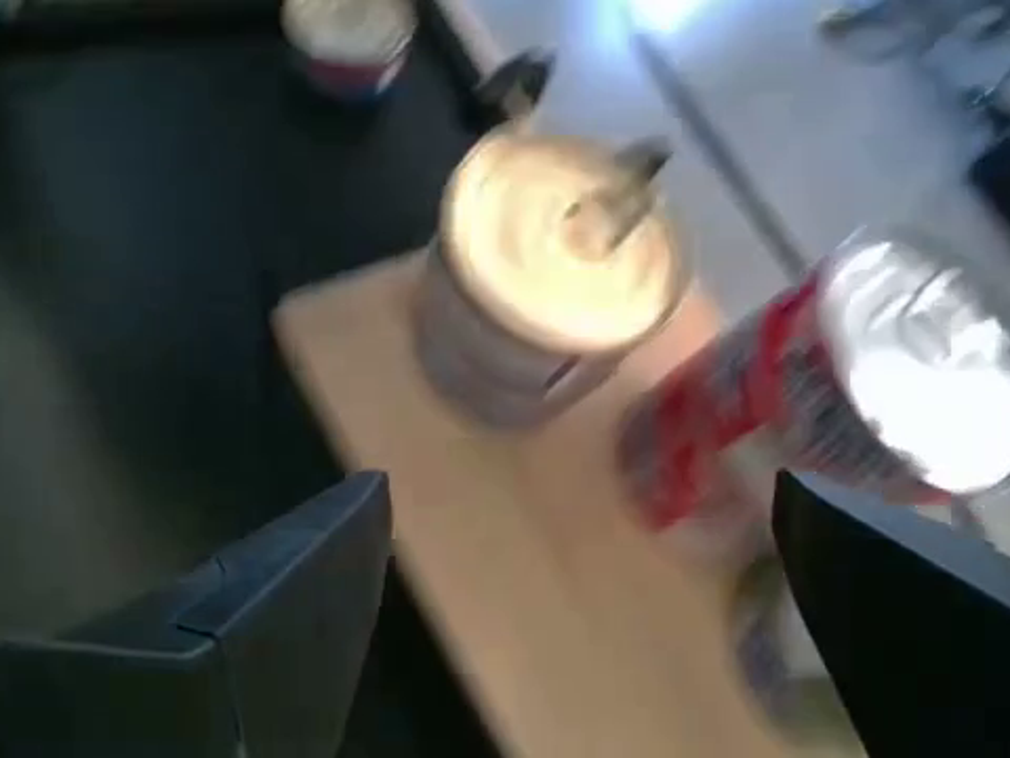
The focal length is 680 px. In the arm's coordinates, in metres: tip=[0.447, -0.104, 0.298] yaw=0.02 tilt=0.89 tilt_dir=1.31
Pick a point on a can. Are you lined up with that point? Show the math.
Can: at (548, 291)
Where the gripper would land, going straight down: (362, 665)
Offset right in the picture ~ 0.020 m
Offset up in the picture ~ 0.089 m
Picture right, in the arm's axes = (cos(yaw), sin(yaw)) = (cos(0.02), sin(0.02)) = (1.000, 0.020)
Picture up, in the arm's axes = (-sin(yaw), cos(yaw)) = (-0.020, 1.000)
Move = offset right * picture right + offset up * picture up = 0.020 * (1.000, 0.020) + 0.089 * (-0.020, 1.000) = (0.018, 0.089) m
Target = tip + move = (0.447, -0.104) + (0.018, 0.089) = (0.465, -0.015) m
Length of the move = sqrt(0.018**2 + 0.089**2) = 0.091 m
Lined up (within 0.02 m)? 0.091 >= 0.02, so no
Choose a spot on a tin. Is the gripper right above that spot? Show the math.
Tin: at (872, 382)
Where the gripper would land, going straight down: (362, 665)
Offset right in the picture ~ 0.103 m
Offset up in the picture ~ 0.053 m
Picture right, in the arm's axes = (cos(yaw), sin(yaw)) = (cos(0.02), sin(0.02)) = (1.000, 0.020)
Picture up, in the arm's axes = (-sin(yaw), cos(yaw)) = (-0.020, 1.000)
Move = offset right * picture right + offset up * picture up = 0.103 * (1.000, 0.020) + 0.053 * (-0.020, 1.000) = (0.102, 0.055) m
Target = tip + move = (0.447, -0.104) + (0.102, 0.055) = (0.549, -0.049) m
Length of the move = sqrt(0.102**2 + 0.055**2) = 0.116 m
Lined up (within 0.02 m)? 0.116 >= 0.02, so no
